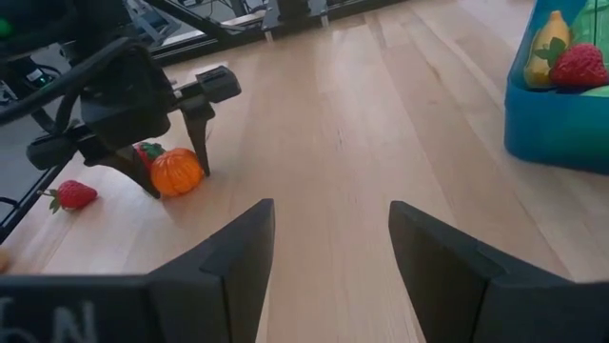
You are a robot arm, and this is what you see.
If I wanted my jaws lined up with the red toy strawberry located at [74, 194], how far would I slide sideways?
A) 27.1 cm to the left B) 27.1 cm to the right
A

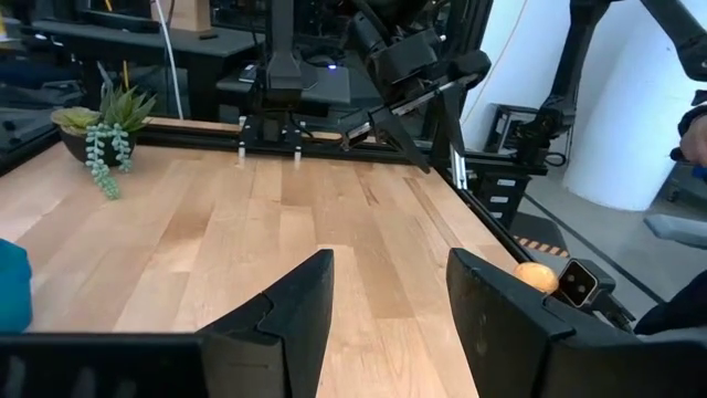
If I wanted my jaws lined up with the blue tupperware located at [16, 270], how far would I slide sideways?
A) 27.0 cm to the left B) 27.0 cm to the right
A

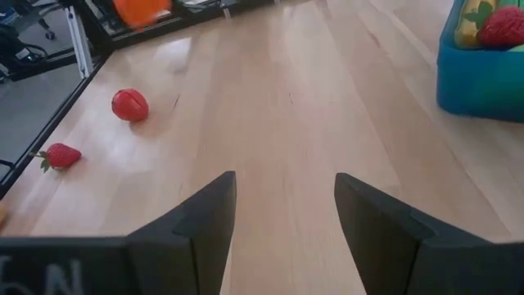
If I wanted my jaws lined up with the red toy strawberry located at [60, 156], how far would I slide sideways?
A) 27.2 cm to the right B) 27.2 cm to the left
B

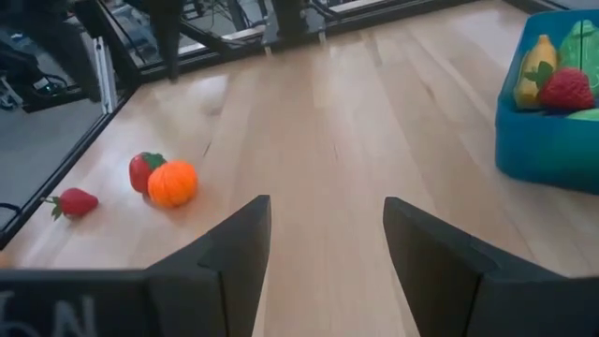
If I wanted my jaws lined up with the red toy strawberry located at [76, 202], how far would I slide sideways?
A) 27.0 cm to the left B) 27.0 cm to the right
A

